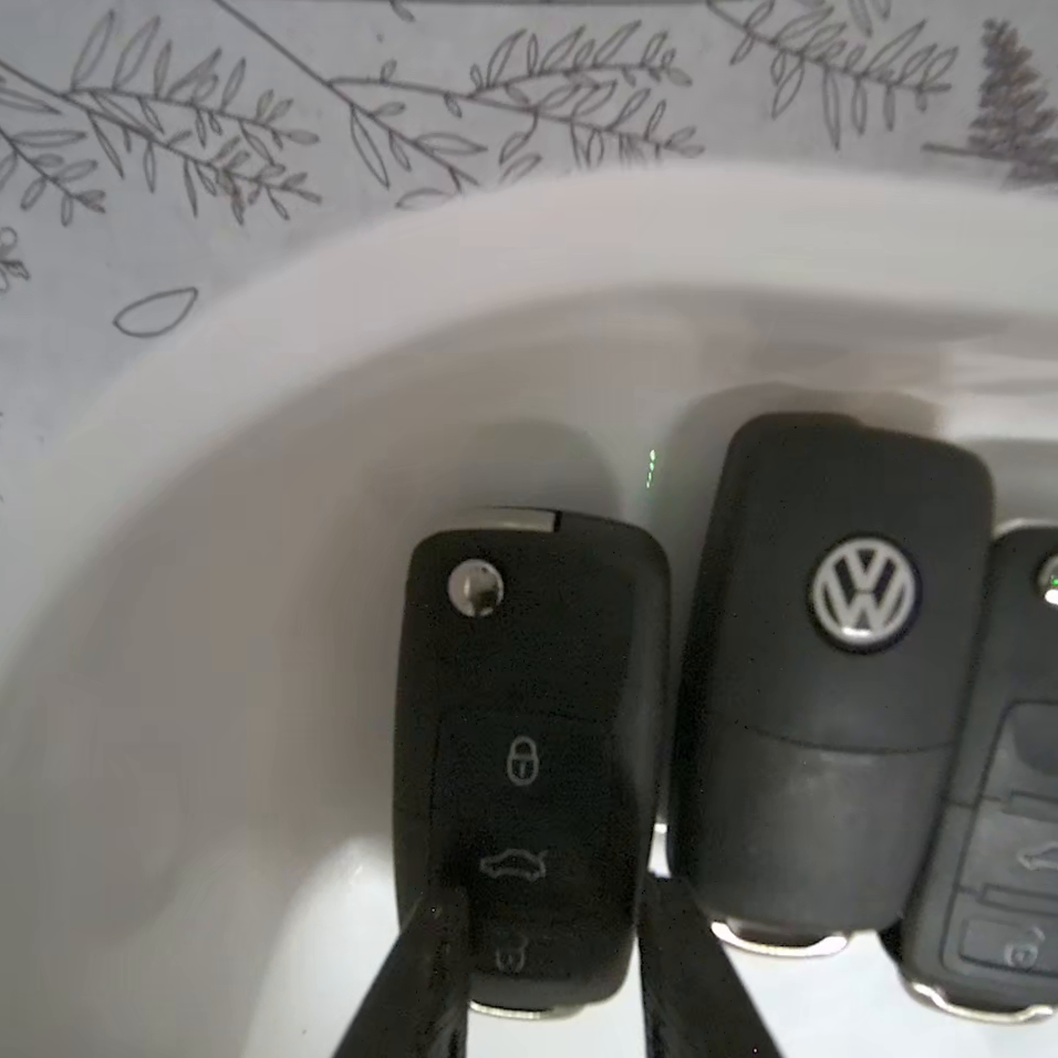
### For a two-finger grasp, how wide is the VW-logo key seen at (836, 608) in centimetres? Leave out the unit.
3.4

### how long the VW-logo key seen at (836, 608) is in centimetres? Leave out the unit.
6.7

